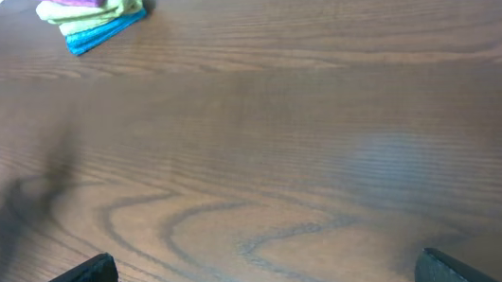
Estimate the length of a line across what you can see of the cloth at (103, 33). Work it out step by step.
Real span ≈ 12.2 cm
Opposite edges: (67, 47), (133, 23)
Span in pixels = √((133 − 67)² + (47 − 23)²) = 70 px
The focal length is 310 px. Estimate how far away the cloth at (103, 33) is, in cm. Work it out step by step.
Distance = focal length × real span ÷ span in pixels = 310 × 12.2 ÷ 70 = 54.0 cm
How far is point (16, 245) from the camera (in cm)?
39.1
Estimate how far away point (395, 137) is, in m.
0.297
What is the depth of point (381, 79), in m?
0.332
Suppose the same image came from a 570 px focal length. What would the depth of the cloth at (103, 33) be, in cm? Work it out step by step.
Distance = focal length × real span ÷ span in pixels = 570 × 12.2 ÷ 70 = 99.3 cm
